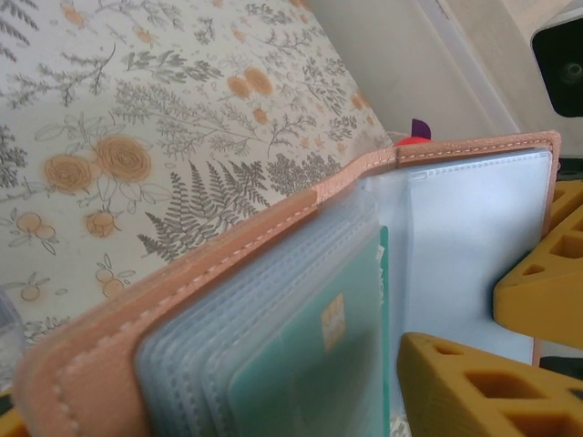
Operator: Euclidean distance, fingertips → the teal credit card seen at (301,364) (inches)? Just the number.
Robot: 1.1
